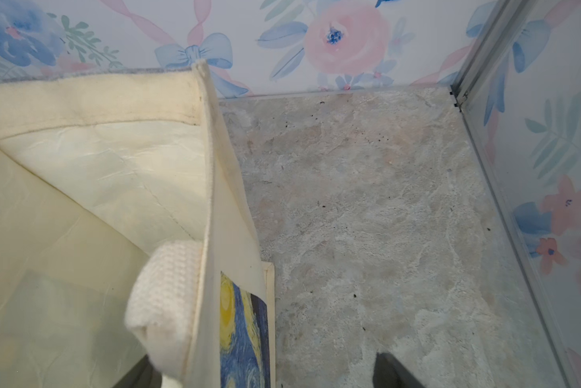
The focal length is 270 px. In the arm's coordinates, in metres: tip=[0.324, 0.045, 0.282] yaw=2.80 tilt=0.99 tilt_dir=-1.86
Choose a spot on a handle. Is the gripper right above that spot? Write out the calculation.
Handle: pixel (164, 298)
Spot straight below the gripper: (290, 378)
Offset right in the image ≈ -0.032 m
Offset up in the image ≈ 0.016 m
Image right, in the arm's axes = (cos(yaw), sin(yaw)) = (cos(2.80), sin(2.80)) = (-0.942, 0.335)
Image up, in the arm's axes = (-sin(yaw), cos(yaw)) = (-0.335, -0.942)
Move = offset right · image right + offset up · image up = -0.032 · (-0.942, 0.335) + 0.016 · (-0.335, -0.942) = (0.025, -0.026) m
Goal = tip + move = (0.324, 0.045) + (0.025, -0.026) = (0.349, 0.019) m
Length of the move = √(0.025² + (-0.026)²) = 0.036 m
Lined up (within 0.02 m)? 0.036 ≥ 0.02, so no
